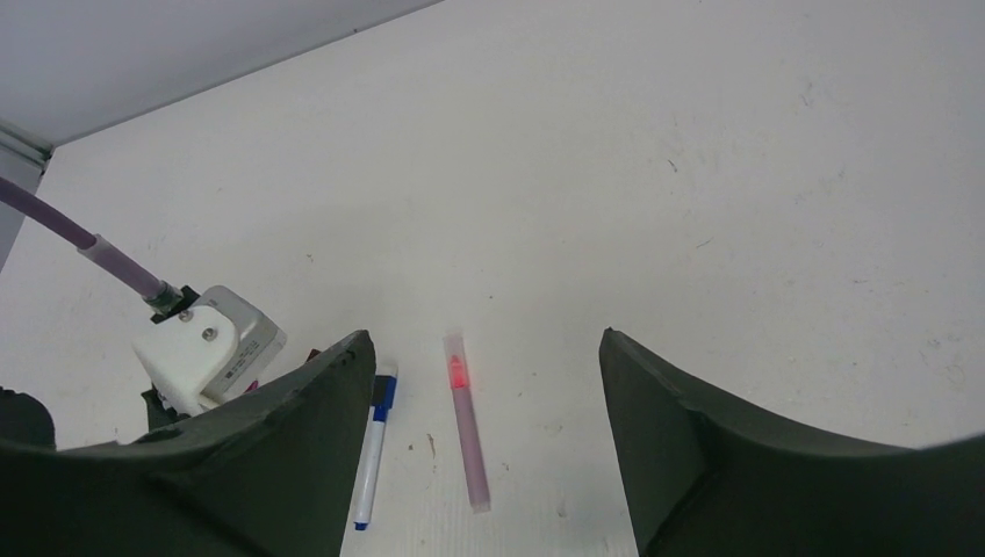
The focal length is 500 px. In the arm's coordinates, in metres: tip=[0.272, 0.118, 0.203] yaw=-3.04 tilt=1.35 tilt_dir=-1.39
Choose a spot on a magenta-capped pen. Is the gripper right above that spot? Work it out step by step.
Magenta-capped pen: at (476, 484)
Spot straight below the gripper: (598, 440)
Offset right in the image ≈ -0.077 m
Offset up in the image ≈ -0.024 m
Image right, in the arm's axes = (cos(yaw), sin(yaw)) = (cos(-3.04), sin(-3.04)) = (-0.995, -0.101)
Image up, in the arm's axes = (-sin(yaw), cos(yaw)) = (0.101, -0.995)
Move = offset right × image right + offset up × image up = -0.077 × (-0.995, -0.101) + (-0.024) × (0.101, -0.995) = (0.074, 0.032) m
New position = tip + move = (0.272, 0.118) + (0.074, 0.032) = (0.346, 0.150) m
Length of the move = √(0.074² + 0.032²) = 0.081 m
Lined up (within 0.02 m)? 0.081 ≥ 0.02, so no
